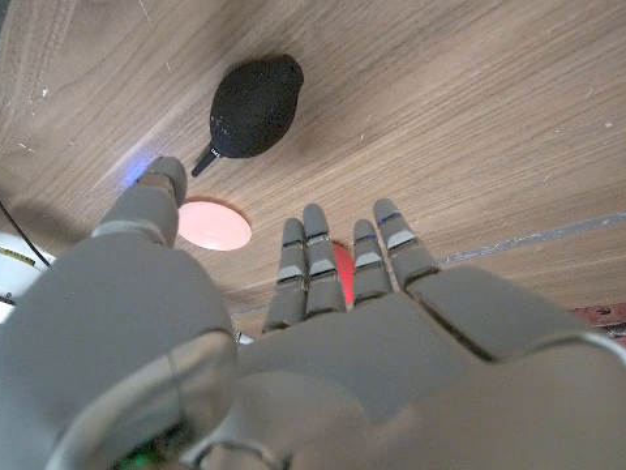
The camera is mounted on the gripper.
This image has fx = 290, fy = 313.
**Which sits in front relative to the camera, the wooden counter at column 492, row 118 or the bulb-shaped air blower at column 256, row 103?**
the bulb-shaped air blower

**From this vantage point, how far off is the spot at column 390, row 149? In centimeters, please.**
about 27.1 centimeters

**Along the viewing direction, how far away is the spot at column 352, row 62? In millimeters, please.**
about 211 millimeters

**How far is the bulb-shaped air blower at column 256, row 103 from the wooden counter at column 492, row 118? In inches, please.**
about 7.3 inches

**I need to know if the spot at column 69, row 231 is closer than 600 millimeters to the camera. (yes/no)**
yes

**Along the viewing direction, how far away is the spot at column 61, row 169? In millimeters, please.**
about 287 millimeters

